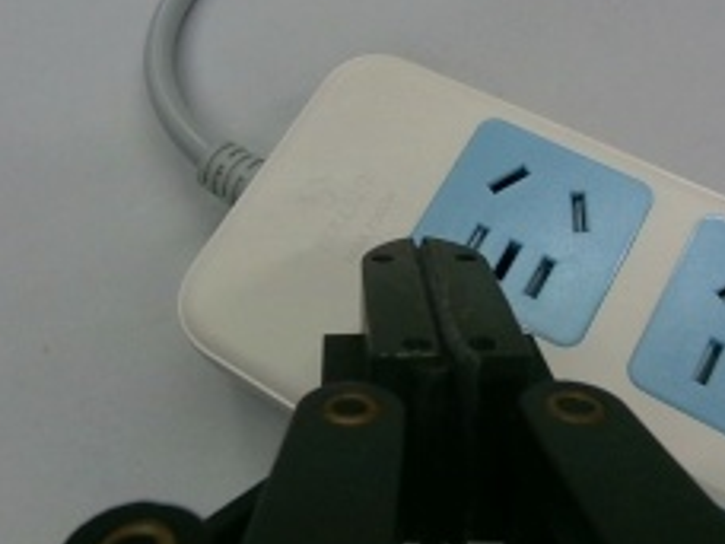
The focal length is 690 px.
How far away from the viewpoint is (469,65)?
169mm

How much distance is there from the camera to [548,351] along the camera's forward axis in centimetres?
11.3

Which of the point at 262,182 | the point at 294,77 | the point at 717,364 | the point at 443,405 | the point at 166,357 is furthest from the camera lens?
the point at 294,77

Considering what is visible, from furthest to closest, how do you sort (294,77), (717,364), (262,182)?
(294,77), (262,182), (717,364)

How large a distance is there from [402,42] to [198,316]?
0.092 meters

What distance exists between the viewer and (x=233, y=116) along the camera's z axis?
172 mm

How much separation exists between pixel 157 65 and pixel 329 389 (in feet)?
0.399

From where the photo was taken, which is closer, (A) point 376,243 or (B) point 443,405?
(B) point 443,405

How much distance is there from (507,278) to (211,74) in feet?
0.334

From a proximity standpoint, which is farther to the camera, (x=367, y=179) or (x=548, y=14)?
(x=548, y=14)

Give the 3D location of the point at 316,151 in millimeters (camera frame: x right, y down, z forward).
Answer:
(-9, -23, 132)

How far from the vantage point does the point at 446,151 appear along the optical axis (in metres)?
0.128

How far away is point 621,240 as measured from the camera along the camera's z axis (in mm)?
118

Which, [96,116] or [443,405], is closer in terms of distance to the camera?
[443,405]

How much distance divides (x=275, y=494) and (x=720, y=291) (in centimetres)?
8.6

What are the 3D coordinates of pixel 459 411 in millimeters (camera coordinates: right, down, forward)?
(11, 16, 78)

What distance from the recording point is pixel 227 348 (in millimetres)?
121

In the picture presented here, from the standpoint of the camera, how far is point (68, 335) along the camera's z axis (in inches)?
6.20

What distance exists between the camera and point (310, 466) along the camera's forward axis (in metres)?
0.063

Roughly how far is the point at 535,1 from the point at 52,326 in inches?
5.58

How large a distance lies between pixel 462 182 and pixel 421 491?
6.3cm

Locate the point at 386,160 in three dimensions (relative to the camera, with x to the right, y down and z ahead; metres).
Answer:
(0.004, -0.021, 0.129)

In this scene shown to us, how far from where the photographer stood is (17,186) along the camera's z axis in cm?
17.4
